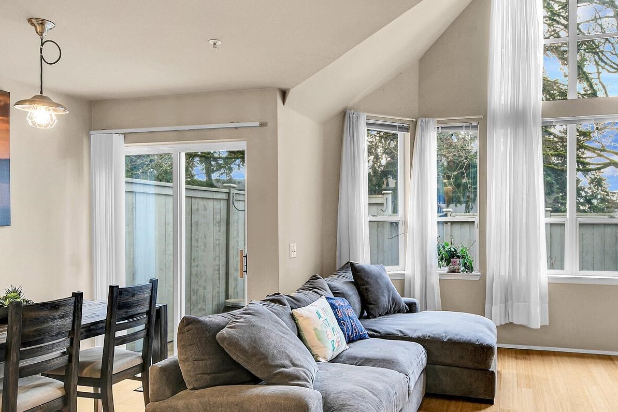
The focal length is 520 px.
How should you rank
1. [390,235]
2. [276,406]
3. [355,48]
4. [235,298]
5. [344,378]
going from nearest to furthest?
1. [276,406]
2. [344,378]
3. [355,48]
4. [235,298]
5. [390,235]

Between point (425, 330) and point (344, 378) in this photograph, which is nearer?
point (344, 378)

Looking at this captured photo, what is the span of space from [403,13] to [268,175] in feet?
5.36

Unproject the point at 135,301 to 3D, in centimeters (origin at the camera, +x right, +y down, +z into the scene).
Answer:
(-101, 57, 316)

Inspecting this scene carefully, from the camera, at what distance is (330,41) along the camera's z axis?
3.23 metres

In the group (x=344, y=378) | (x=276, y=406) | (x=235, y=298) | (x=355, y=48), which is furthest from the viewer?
(x=235, y=298)

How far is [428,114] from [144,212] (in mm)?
2945

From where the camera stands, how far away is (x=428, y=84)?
5355 millimetres

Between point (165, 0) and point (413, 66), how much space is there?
10.9 ft

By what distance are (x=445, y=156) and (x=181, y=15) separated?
336 cm

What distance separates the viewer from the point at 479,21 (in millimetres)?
5228

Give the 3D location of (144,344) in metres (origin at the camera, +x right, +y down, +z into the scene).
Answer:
(-1.01, 0.86, 3.30)

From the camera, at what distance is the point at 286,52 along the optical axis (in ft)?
11.0

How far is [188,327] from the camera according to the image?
247cm

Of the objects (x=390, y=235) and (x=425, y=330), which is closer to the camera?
(x=425, y=330)

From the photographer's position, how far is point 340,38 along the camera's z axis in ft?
10.5

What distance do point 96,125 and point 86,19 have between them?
6.44 ft

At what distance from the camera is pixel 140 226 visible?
15.0ft

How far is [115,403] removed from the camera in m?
3.79

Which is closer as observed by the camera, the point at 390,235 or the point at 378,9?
the point at 378,9

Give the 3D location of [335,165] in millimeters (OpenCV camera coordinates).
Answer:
(276, -398, 5116)

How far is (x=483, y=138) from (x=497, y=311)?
175 cm

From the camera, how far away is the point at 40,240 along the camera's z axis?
4.15m
